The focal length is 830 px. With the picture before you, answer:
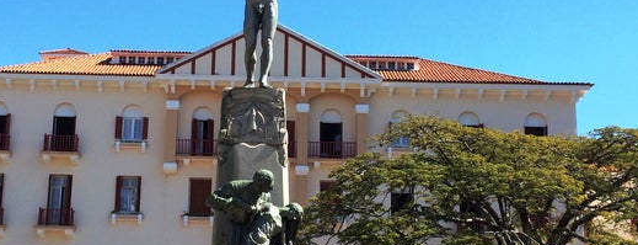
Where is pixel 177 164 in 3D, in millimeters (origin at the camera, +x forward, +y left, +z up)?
(33514, 5738, -1697)

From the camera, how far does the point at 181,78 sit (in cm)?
3348

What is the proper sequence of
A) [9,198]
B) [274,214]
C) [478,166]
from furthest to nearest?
[9,198] → [478,166] → [274,214]

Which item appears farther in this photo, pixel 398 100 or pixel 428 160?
pixel 398 100

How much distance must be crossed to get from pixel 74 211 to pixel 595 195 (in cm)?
1994

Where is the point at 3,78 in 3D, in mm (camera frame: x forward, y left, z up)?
(33712, 13033, 1827)

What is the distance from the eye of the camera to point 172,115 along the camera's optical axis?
33.9 meters

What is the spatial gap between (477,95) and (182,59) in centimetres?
1238

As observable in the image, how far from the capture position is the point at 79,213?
108ft

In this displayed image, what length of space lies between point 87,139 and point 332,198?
13.6m

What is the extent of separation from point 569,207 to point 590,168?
125 centimetres

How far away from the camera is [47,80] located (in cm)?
3386

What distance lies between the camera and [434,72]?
36787 mm

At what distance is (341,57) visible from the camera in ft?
112

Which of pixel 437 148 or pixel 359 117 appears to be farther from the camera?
pixel 359 117

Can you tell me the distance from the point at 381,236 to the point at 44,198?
55.6 feet

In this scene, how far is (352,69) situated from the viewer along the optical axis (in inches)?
1355

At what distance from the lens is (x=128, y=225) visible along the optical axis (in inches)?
1302

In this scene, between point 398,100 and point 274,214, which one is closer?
point 274,214

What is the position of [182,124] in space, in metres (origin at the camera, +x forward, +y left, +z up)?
(34.23, 5.66, -0.10)

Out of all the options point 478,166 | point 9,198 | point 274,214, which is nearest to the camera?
point 274,214

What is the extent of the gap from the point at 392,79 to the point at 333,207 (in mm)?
11919

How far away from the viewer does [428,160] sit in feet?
79.9
